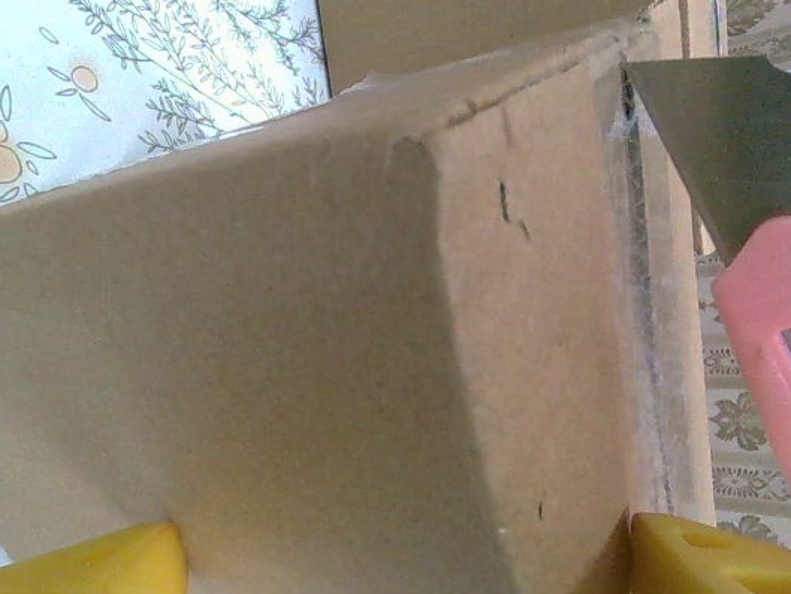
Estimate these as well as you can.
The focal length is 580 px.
Q1. To centre the bare blade at pixel (731, 120) in the next shot, should the wrist yaw right or left?
A1. Right.

Q2. Does moving the bare blade at pixel (731, 120) to the image centre require increasing its x-coordinate?
A2. No.

